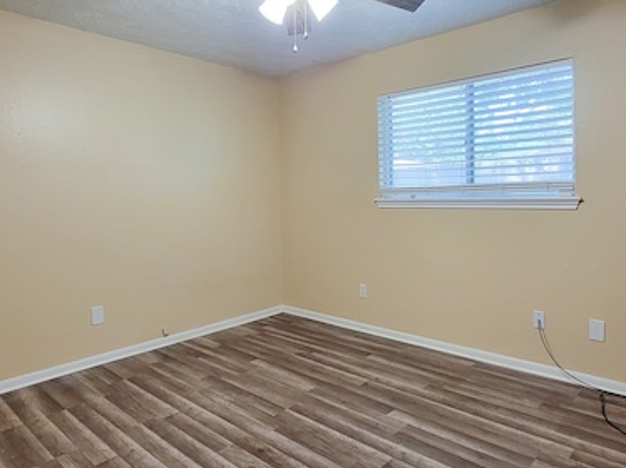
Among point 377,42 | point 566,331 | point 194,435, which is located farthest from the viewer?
point 377,42

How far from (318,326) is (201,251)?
1.26m

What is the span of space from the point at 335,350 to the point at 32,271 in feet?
7.21

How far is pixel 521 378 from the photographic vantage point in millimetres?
2823

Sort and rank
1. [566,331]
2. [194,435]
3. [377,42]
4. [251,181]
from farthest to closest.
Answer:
[251,181], [377,42], [566,331], [194,435]

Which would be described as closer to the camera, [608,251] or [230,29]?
[608,251]

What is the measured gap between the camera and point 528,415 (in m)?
2.38

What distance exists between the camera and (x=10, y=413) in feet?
8.61

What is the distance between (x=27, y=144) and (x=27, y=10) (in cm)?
85

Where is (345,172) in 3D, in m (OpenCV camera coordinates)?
(0.31, -0.57, 3.89)

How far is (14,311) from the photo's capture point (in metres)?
2.93

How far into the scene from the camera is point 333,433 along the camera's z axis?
90.1 inches

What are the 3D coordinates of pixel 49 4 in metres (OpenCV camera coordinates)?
(-1.61, -1.43, 2.62)

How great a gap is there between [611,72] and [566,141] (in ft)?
1.49

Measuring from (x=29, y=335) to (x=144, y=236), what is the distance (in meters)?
0.99

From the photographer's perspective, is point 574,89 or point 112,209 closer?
point 574,89

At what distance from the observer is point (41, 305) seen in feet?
9.99

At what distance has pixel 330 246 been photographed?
409cm

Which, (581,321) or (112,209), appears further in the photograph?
(112,209)

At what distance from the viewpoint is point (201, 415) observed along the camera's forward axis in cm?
253

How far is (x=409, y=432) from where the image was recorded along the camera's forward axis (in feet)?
7.47

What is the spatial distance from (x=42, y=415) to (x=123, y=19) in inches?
98.0

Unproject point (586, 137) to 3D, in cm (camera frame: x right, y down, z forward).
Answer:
(168, -60, 254)
